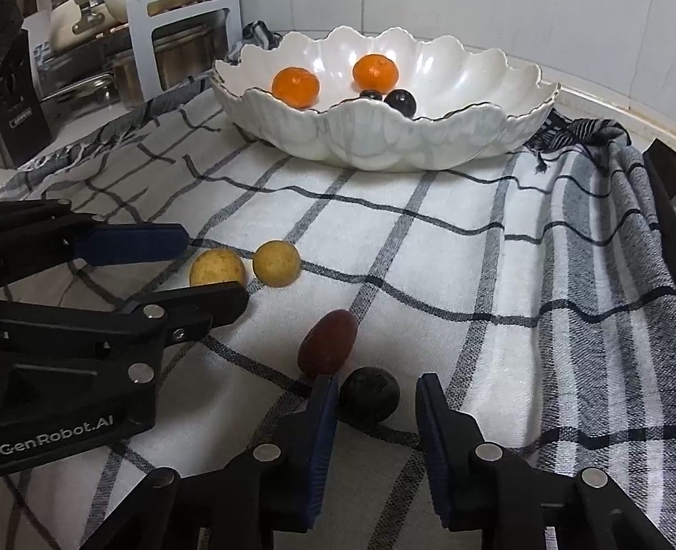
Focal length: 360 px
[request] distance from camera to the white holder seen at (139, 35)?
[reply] Around 29.4cm.
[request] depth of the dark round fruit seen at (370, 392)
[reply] Around 12.2cm.
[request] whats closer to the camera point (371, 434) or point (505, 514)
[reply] Point (505, 514).
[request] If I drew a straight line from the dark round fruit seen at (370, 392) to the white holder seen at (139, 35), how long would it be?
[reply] Around 43.1cm.
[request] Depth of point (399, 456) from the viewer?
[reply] Around 11.4cm.
